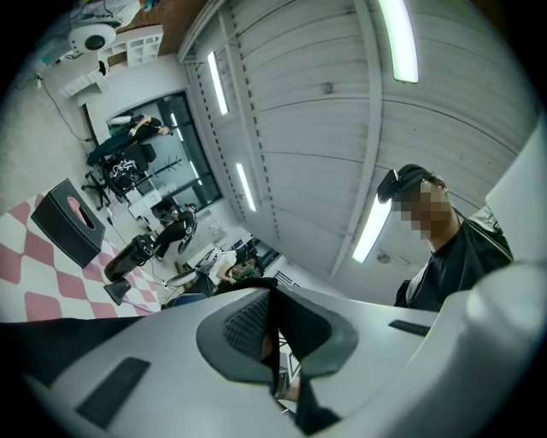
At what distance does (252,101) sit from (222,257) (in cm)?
265.3

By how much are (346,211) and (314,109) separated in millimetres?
1543

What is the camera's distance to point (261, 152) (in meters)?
2.448

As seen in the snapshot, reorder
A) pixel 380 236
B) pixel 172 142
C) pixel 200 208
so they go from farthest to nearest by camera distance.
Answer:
pixel 200 208
pixel 172 142
pixel 380 236

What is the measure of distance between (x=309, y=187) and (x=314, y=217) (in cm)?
62.4

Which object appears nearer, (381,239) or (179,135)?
(381,239)

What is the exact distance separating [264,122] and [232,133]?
44.51 inches

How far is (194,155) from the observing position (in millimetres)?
3321

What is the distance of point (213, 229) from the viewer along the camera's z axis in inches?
156.44

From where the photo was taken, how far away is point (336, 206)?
1.977 m

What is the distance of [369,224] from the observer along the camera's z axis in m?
1.395

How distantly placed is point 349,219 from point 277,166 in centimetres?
160.7

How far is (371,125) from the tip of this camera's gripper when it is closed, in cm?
160.4

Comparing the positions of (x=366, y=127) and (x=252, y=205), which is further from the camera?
(x=252, y=205)

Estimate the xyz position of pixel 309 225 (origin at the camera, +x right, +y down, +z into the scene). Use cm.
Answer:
(80.7, 9.3, 269.6)

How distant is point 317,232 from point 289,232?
0.923 m

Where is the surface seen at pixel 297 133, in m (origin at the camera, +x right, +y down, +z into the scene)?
(0.375, -1.319, 1.706)

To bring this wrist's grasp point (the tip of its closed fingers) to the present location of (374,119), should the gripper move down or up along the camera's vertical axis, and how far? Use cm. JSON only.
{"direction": "up", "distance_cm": 103.3}

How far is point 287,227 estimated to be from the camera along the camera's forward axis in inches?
131.47

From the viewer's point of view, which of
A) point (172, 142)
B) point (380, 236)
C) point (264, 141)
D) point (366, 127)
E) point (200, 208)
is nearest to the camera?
point (366, 127)

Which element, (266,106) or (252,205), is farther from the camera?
(252,205)

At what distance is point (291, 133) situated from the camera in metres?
1.775

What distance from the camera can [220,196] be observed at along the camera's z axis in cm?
441.7

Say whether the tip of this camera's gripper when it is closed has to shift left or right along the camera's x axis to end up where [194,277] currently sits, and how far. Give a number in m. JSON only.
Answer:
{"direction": "left", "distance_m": 1.067}

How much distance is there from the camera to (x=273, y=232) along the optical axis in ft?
12.635

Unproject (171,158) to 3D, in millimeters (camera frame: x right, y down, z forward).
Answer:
(-2763, -1719, 2839)

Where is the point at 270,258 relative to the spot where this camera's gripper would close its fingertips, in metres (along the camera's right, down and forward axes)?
(-0.064, 1.444, 4.908)
